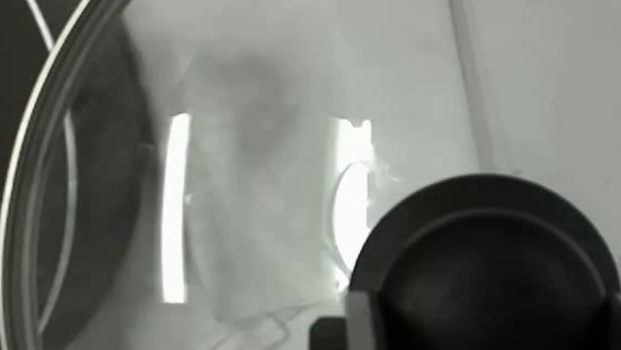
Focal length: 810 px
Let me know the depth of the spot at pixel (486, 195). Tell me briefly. Approximately 17.0 cm.
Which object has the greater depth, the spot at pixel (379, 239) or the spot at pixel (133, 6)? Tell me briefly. The farther one is the spot at pixel (133, 6).
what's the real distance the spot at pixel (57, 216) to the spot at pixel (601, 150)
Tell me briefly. Just about 23.1 cm.
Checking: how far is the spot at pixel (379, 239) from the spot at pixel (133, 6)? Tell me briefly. approx 10.4 cm
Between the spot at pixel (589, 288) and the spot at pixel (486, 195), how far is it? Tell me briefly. The distance is about 2.9 cm.
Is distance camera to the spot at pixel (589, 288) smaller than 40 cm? Yes.
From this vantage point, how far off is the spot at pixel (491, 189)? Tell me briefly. Roughly 17.0 cm from the viewpoint.
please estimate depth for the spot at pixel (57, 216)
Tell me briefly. 23.0 cm or so.
